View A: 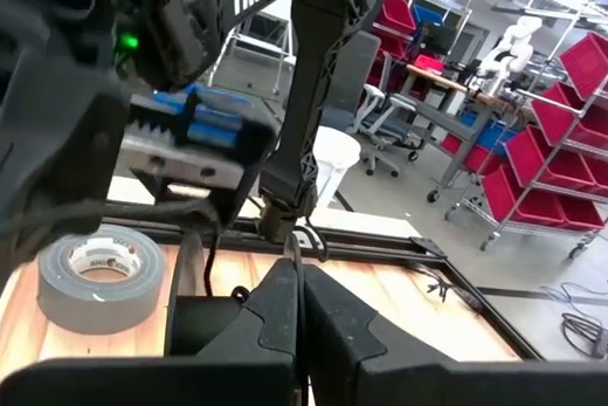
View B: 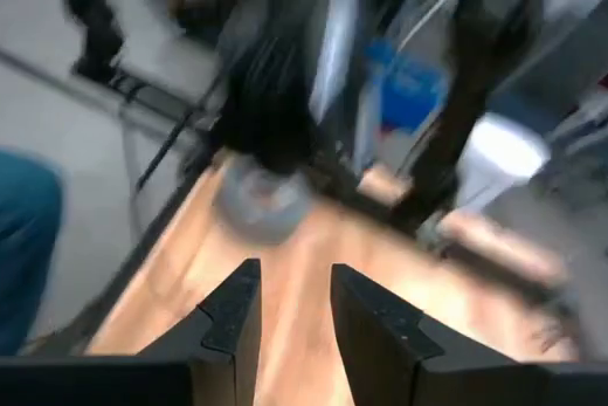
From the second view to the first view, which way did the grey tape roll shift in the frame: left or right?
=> Left.
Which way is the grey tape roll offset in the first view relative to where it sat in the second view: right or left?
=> Left.
